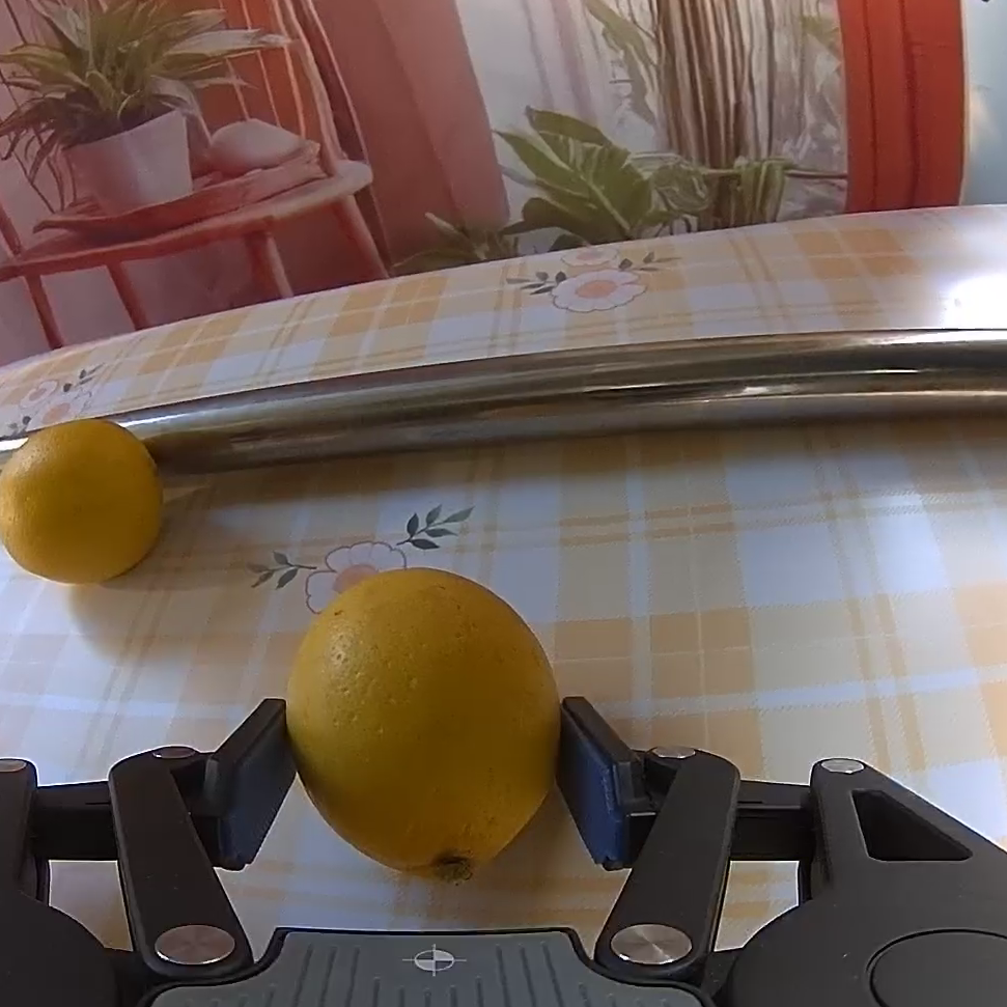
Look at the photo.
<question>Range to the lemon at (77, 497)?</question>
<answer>9.0 inches</answer>
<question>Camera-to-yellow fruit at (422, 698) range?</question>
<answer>4.6 inches</answer>
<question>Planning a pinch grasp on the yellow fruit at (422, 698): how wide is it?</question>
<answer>1.9 inches</answer>
